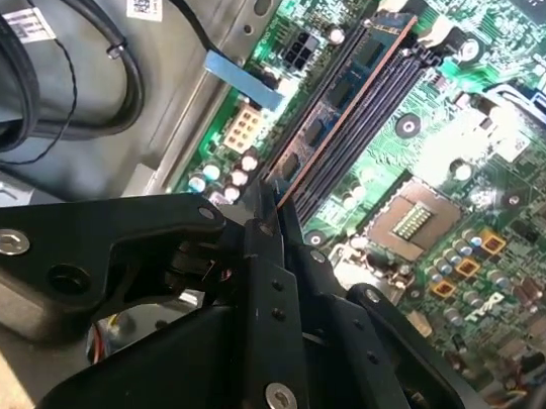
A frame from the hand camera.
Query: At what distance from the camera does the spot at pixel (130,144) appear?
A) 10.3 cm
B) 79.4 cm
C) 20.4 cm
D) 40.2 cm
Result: C
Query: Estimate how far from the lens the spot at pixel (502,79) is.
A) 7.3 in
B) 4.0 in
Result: A
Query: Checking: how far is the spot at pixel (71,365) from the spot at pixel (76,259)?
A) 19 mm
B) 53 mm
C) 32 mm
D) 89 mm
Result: A
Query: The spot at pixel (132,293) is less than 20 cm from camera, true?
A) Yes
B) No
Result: A
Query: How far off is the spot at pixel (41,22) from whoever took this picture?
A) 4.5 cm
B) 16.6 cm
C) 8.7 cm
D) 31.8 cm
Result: B
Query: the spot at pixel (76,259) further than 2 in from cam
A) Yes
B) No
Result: A
